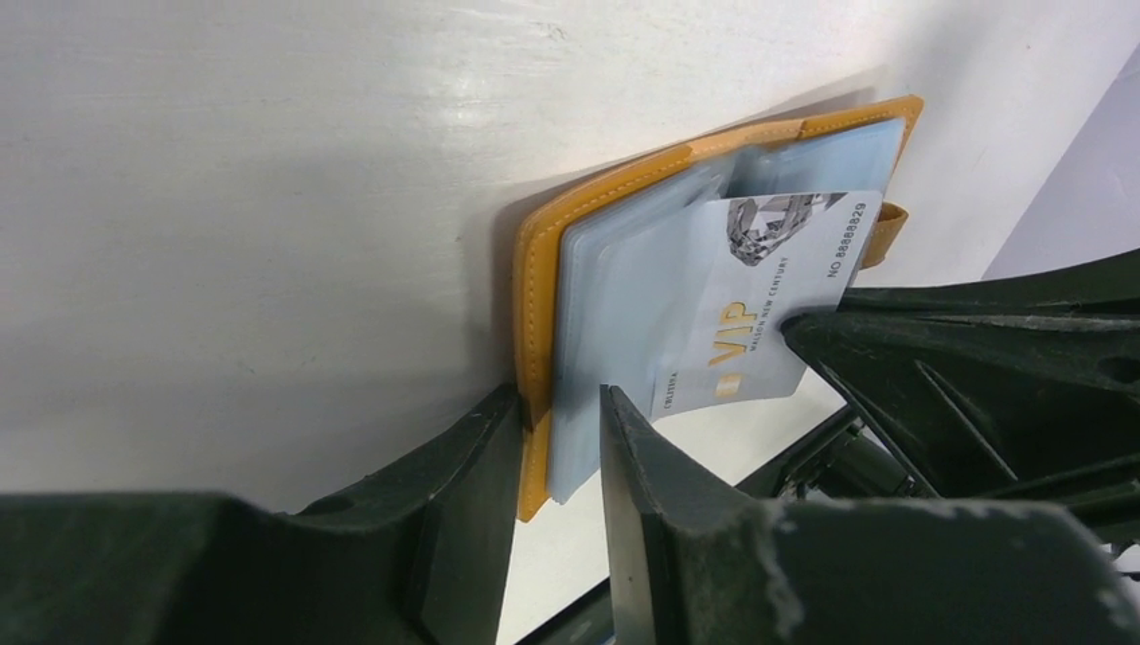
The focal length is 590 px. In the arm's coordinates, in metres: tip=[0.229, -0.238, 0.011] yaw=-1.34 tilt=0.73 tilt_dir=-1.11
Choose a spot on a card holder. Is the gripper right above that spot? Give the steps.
Card holder: at (738, 144)
Going straight down, the gripper lands at: (559, 393)
Offset right in the image ≈ 0.065 m
Offset up in the image ≈ 0.045 m
Image right, in the arm's axes = (cos(yaw), sin(yaw)) = (cos(-1.34), sin(-1.34)) = (0.229, -0.973)
Image up, in the arm's axes = (-sin(yaw), cos(yaw)) = (0.973, 0.229)
Move = offset right × image right + offset up × image up = 0.065 × (0.229, -0.973) + 0.045 × (0.973, 0.229) = (0.059, -0.053) m
Goal = tip + move = (0.229, -0.238) + (0.059, -0.053) = (0.288, -0.291) m
Distance to move = √(0.059² + (-0.053)²) = 0.079 m
Lined up (within 0.02 m)? 0.079 ≥ 0.02, so no
